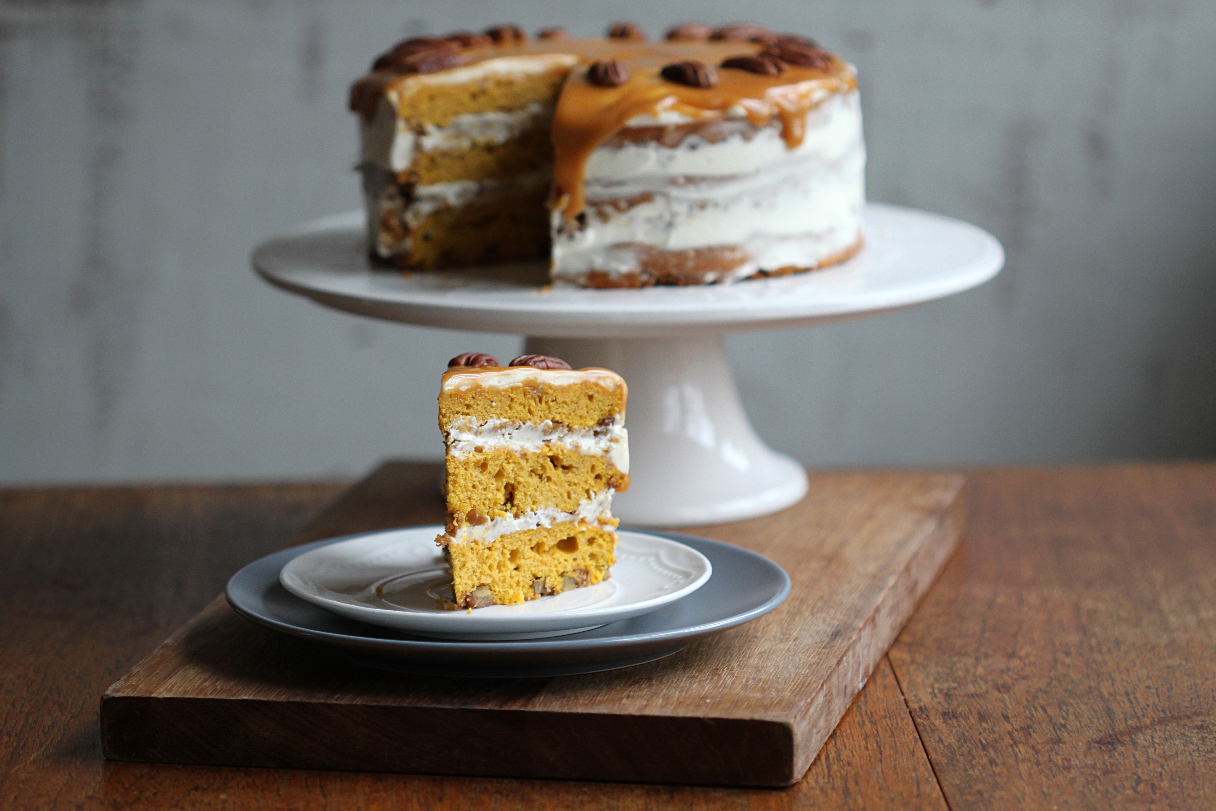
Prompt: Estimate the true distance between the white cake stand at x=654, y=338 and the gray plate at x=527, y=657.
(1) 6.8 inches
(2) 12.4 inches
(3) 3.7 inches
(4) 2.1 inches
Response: (2) 12.4 inches

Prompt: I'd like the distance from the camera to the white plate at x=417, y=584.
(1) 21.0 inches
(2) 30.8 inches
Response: (2) 30.8 inches

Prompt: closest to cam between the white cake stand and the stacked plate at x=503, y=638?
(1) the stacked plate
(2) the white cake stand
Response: (1) the stacked plate

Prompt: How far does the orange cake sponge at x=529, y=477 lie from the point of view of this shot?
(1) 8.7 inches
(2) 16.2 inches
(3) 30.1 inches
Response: (3) 30.1 inches

